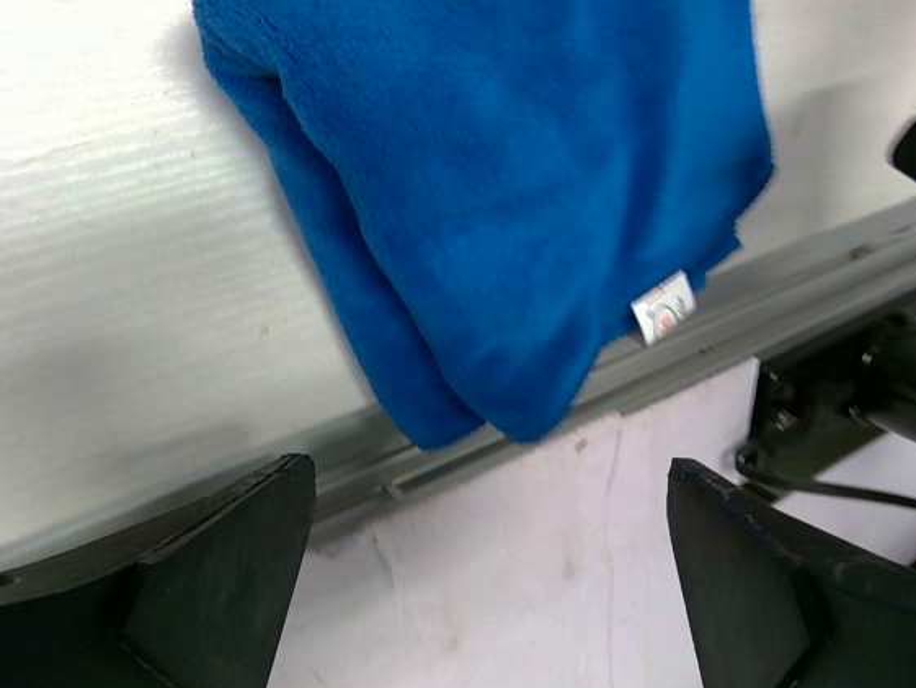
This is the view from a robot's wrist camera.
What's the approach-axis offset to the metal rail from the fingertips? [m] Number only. 0.165
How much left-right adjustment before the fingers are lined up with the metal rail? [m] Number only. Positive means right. +0.144
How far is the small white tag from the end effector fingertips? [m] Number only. 0.110
